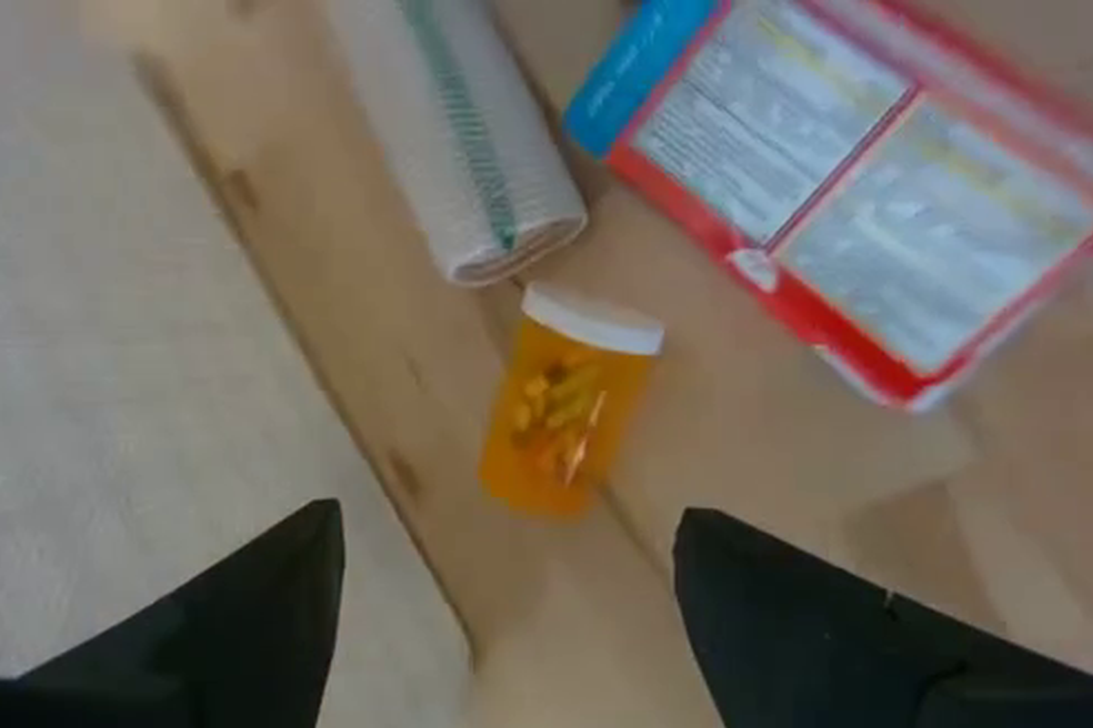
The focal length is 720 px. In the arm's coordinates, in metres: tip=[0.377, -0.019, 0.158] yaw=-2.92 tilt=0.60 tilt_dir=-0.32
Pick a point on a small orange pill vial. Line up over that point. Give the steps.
Small orange pill vial: at (563, 409)
Going straight down, the gripper lands at: (709, 440)
Offset right in the image: about -0.043 m
Offset up in the image: about 0.011 m
Image right, in the arm's axes = (cos(yaw), sin(yaw)) = (cos(-2.92), sin(-2.92)) = (-0.976, -0.220)
Image up, in the arm's axes = (-sin(yaw), cos(yaw)) = (0.220, -0.976)
Move = offset right * image right + offset up * image up = -0.043 * (-0.976, -0.220) + 0.011 * (0.220, -0.976) = (0.044, -0.001) m
New position = tip + move = (0.377, -0.019) + (0.044, -0.001) = (0.421, -0.020) m
Length of the move = sqrt(0.044^2 + (-0.001)^2) = 0.044 m
Lined up before moving (within 0.02 m)? 0.044 >= 0.02, so no
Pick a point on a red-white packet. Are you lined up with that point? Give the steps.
Red-white packet: at (885, 183)
Going straight down, the gripper lands at: (709, 440)
Offset right in the image: about 0.050 m
Offset up in the image: about 0.074 m
Image right, in the arm's axes = (cos(yaw), sin(yaw)) = (cos(-2.92), sin(-2.92)) = (-0.976, -0.220)
Image up, in the arm's axes = (-sin(yaw), cos(yaw)) = (0.220, -0.976)
Move = offset right * image right + offset up * image up = 0.050 * (-0.976, -0.220) + 0.074 * (0.220, -0.976) = (-0.033, -0.083) m
New position = tip + move = (0.377, -0.019) + (-0.033, -0.083) = (0.344, -0.102) m
Length of the move = sqrt((-0.033)^2 + (-0.083)^2) = 0.089 m
Lined up (within 0.02 m)? 0.089 >= 0.02, so no
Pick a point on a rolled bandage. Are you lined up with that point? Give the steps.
Rolled bandage: at (460, 136)
Going straight down, the gripper lands at: (709, 440)
Offset right in the image: about -0.063 m
Offset up in the image: about 0.095 m
Image right, in the arm's axes = (cos(yaw), sin(yaw)) = (cos(-2.92), sin(-2.92)) = (-0.976, -0.220)
Image up, in the arm's axes = (-sin(yaw), cos(yaw)) = (0.220, -0.976)
Move = offset right * image right + offset up * image up = -0.063 * (-0.976, -0.220) + 0.095 * (0.220, -0.976) = (0.082, -0.079) m
New position = tip + move = (0.377, -0.019) + (0.082, -0.079) = (0.459, -0.098) m
Length of the move = sqrt(0.082^2 + (-0.079)^2) = 0.114 m
Lined up (within 0.02 m)? 0.114 >= 0.02, so no
